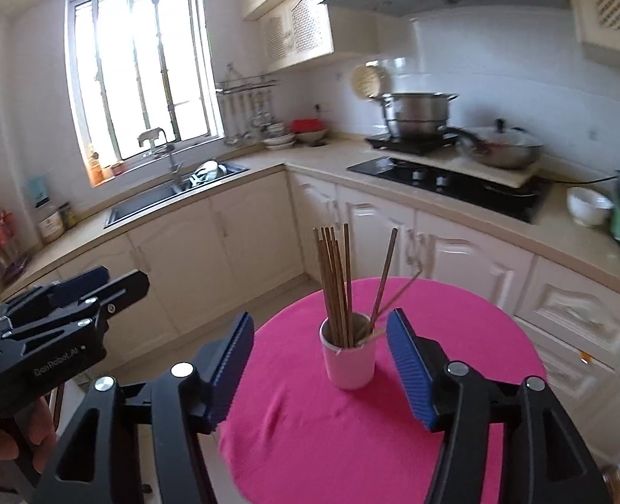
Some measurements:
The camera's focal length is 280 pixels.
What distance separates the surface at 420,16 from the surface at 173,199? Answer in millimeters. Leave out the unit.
1415
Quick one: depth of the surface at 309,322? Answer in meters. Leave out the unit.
0.541
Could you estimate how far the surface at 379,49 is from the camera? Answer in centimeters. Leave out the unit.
114.7
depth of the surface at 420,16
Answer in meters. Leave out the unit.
0.858
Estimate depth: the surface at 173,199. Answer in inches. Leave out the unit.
44.5
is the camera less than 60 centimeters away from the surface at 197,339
nope
